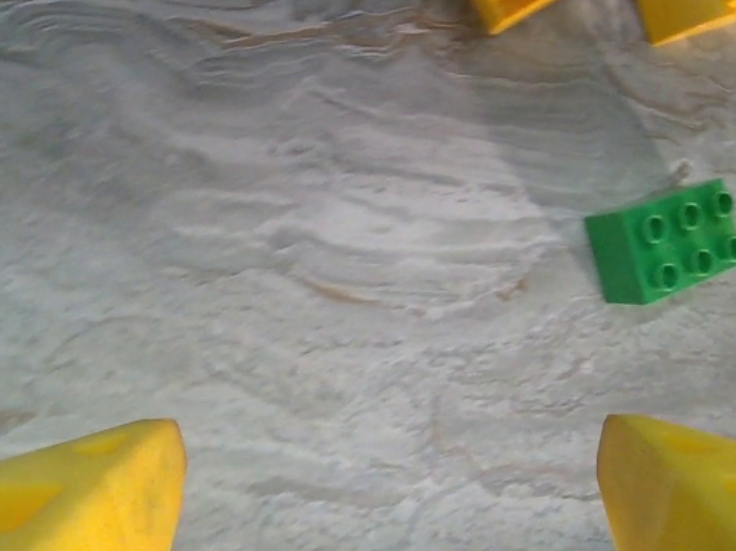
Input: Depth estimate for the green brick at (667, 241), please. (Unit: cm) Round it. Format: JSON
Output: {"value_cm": 19}
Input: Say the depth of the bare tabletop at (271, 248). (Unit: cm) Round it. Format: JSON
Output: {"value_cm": 16}
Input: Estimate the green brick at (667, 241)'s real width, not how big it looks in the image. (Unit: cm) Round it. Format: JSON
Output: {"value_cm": 3}
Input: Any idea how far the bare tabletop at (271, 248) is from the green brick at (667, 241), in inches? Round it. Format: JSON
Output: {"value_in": 5}
